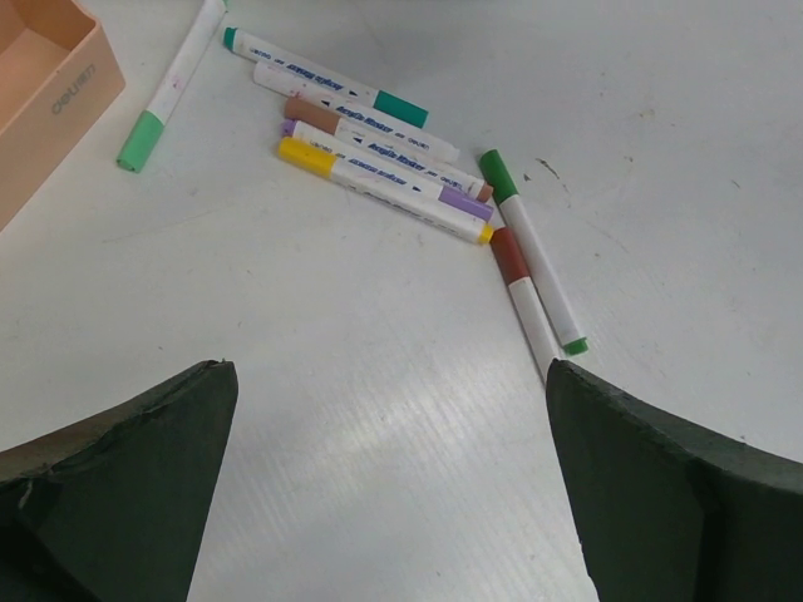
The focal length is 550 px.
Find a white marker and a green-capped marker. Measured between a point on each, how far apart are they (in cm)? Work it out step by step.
White marker: pixel (274, 78), depth ≈ 29.9 cm
Green-capped marker: pixel (491, 163), depth ≈ 30.8 cm
Offset in the image plane ≈ 12.9 cm
Depth offset = 30.8 - 29.9 = 0.9 cm
Straight-line distance = √(offset in the image plane² + depth offset²) = √(12.9² + 0.9²) = 12.9 cm
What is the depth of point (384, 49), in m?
0.327
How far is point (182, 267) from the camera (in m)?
0.269
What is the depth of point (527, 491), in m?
0.266
